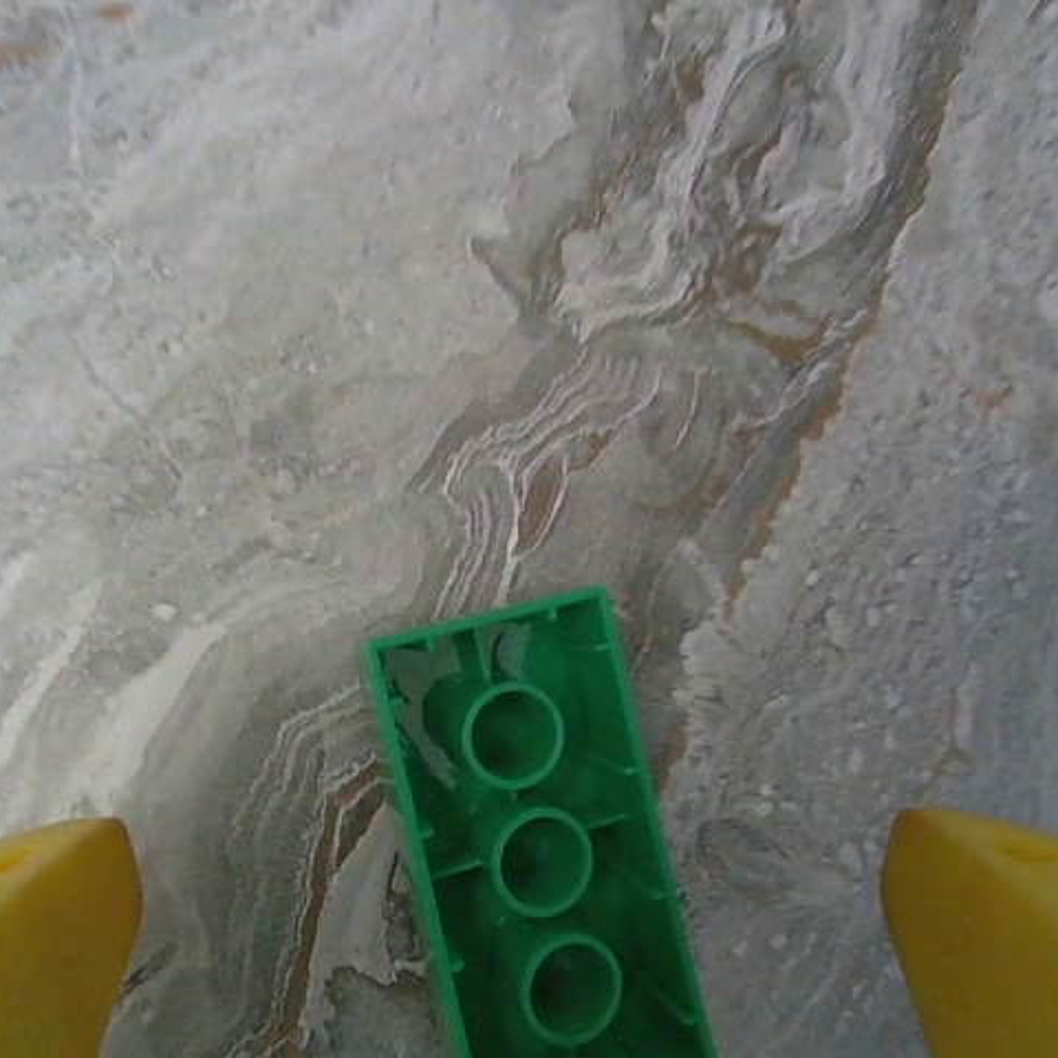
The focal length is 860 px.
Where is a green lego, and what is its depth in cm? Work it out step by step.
Pixel: (523, 781)
Endpoints: (414, 876), (658, 820)
Span in the image = √((658 − 414)² + (876 − 820)²) = 250 px
Physical span ≈ 3.1 cm
Depth = focal length × physical span ÷ span in the image = 860 × 3.1 ÷ 250 = 10.7 cm
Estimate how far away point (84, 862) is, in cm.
8.4
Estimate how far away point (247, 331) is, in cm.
12.6
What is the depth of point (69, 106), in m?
0.123
